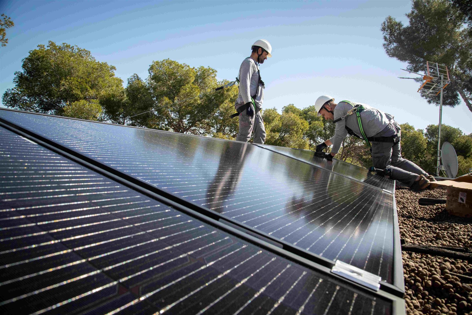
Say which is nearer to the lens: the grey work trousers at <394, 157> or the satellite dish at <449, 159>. grey work trousers
